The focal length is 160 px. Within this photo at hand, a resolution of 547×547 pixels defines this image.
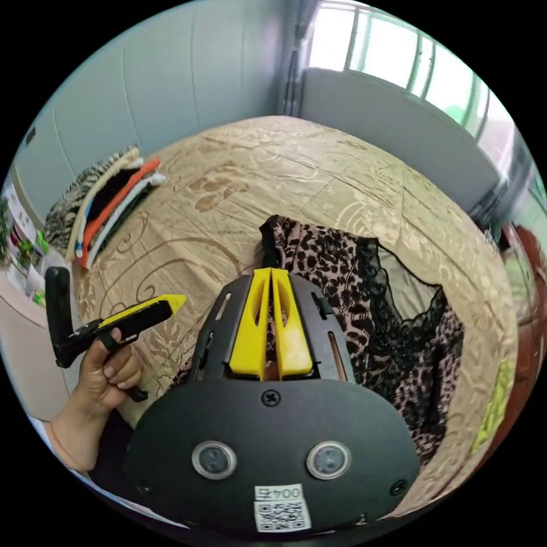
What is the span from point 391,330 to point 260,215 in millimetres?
426

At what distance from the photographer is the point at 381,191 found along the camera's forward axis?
517 mm

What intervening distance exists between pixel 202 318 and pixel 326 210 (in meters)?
0.426

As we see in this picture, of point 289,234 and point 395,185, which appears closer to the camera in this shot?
point 289,234

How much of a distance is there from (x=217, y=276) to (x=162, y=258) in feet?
0.542

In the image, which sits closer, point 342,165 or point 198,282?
point 198,282

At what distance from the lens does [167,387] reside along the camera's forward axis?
21.3cm

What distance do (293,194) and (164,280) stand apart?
0.427m

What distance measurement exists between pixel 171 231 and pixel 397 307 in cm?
61.9

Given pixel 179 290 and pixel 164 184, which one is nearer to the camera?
pixel 179 290

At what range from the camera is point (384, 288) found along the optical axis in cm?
31.4

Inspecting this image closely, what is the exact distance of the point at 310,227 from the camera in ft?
1.264

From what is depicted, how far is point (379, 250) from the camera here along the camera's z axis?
1.211 ft

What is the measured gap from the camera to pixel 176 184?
1.559 ft

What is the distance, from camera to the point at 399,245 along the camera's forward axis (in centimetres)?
39.2

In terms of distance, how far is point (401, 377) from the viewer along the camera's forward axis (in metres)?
0.234

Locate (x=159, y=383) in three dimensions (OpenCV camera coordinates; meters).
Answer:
(-0.225, 0.205, 0.217)

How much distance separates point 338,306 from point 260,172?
513 mm

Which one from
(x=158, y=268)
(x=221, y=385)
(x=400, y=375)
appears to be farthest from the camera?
(x=158, y=268)

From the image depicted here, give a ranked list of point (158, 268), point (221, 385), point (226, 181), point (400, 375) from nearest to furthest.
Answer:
point (221, 385)
point (400, 375)
point (158, 268)
point (226, 181)

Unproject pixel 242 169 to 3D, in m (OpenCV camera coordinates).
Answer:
(-0.125, -0.408, 0.512)

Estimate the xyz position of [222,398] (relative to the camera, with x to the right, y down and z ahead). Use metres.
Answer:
(-0.019, 0.043, 0.045)

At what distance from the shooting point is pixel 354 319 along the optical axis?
291mm
